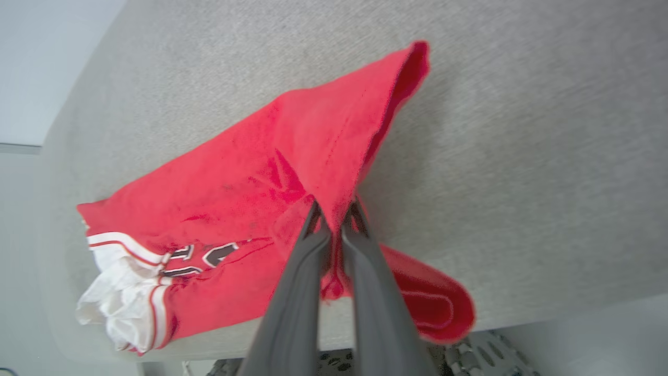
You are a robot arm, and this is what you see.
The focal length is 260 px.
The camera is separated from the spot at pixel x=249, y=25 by 21.5 centimeters.
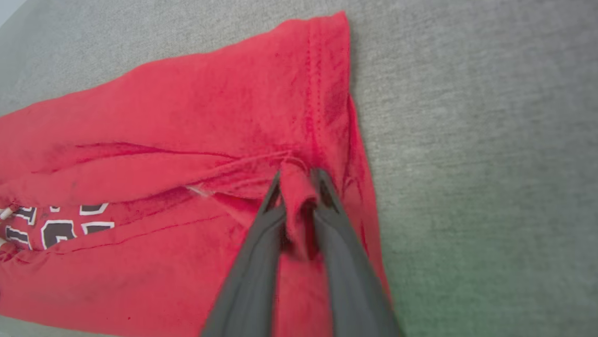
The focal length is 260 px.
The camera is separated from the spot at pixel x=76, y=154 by 15.6 centimeters.
